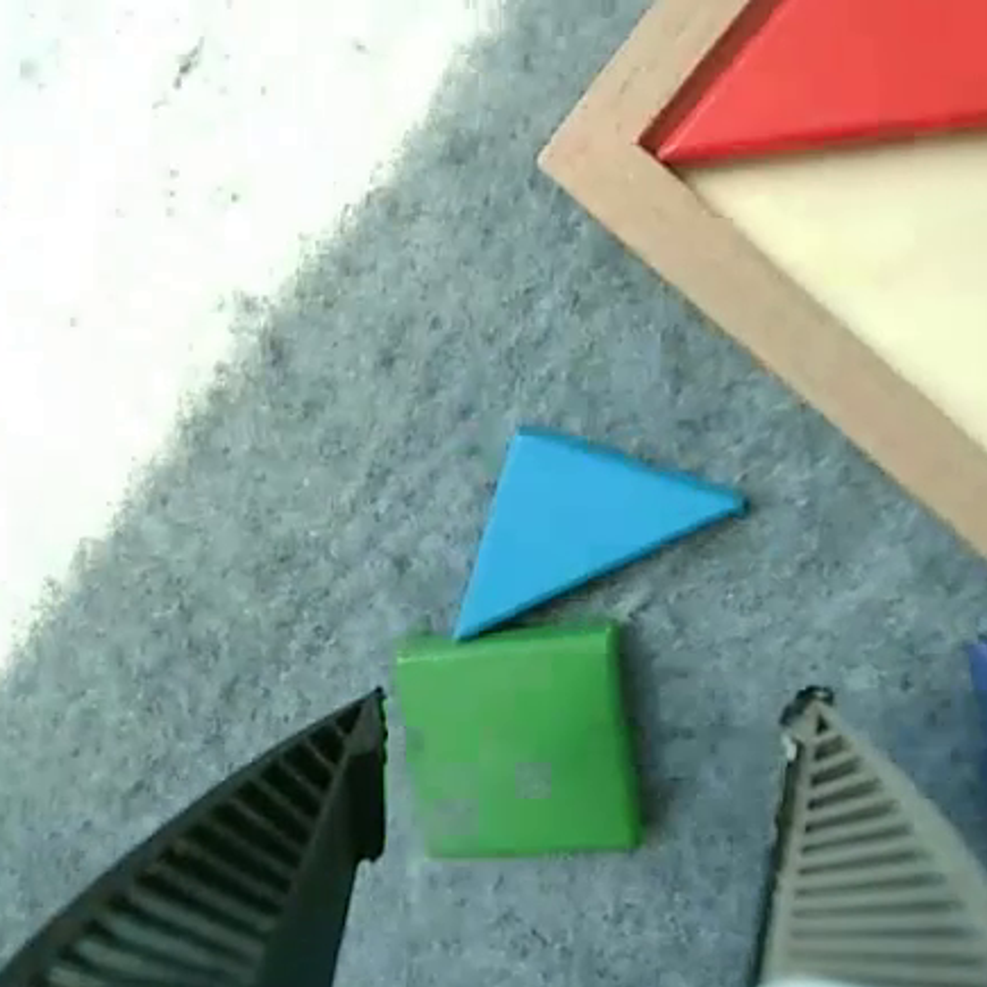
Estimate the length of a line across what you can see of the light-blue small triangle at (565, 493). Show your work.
True size ≈ 2.4 cm
Edges: (536, 430), (604, 576)
Size in pixels = √((604 - 536)² + (576 - 430)²) = 161 px
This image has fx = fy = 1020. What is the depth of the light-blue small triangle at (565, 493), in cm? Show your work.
Distance = focal length · true size / size in pixels = 1020 · 2.4 / 161 = 15.2 cm
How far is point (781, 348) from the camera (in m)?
0.138
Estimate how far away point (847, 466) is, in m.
0.148
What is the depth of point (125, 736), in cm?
18.9
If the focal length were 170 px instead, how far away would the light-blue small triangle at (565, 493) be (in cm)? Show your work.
Distance = focal length · true size / size in pixels = 170 · 2.4 / 161 = 2.5 cm
